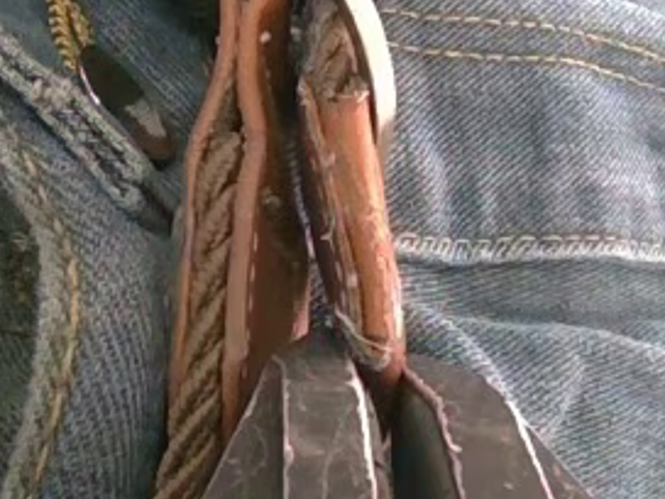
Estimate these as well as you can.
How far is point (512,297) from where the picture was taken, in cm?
Approximately 15.2 cm.
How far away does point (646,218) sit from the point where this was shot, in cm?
Close to 17.8 cm.
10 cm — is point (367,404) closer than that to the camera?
yes
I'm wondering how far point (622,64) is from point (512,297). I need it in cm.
Approximately 5.7 cm.
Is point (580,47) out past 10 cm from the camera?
yes
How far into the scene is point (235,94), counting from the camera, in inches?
It's 3.8 in away.
